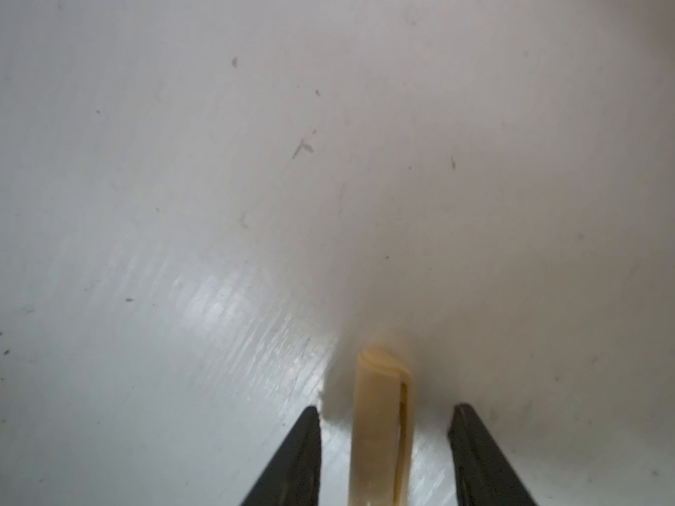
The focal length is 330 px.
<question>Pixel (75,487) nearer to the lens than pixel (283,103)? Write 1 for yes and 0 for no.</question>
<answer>0</answer>
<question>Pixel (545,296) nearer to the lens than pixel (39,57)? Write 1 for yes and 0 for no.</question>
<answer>1</answer>
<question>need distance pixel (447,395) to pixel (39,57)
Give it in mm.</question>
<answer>about 148 millimetres</answer>
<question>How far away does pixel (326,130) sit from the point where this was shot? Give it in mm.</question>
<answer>about 89 millimetres</answer>
